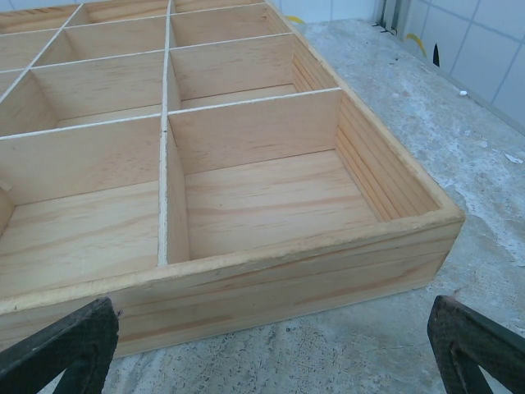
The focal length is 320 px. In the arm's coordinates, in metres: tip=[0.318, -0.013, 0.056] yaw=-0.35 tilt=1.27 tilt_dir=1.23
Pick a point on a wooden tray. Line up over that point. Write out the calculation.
Wooden tray: pixel (283, 207)
Where the gripper would land: (279, 373)
Gap right in the image ~ 0.006 m
Gap up in the image ~ 0.089 m
Image right, in the arm's axes = (cos(yaw), sin(yaw)) = (cos(-0.35), sin(-0.35)) = (0.939, -0.343)
Image up, in the arm's axes = (-sin(yaw), cos(yaw)) = (0.343, 0.939)
Move = gap right * image right + gap up * image up = 0.006 * (0.939, -0.343) + 0.089 * (0.343, 0.939) = (0.036, 0.082) m
New position = tip + move = (0.318, -0.013) + (0.036, 0.082) = (0.354, 0.069) m
Distance to move = sqrt(0.036**2 + 0.082**2) = 0.090 m
Lined up before the move (within 0.02 m)? 0.090 >= 0.02, so no
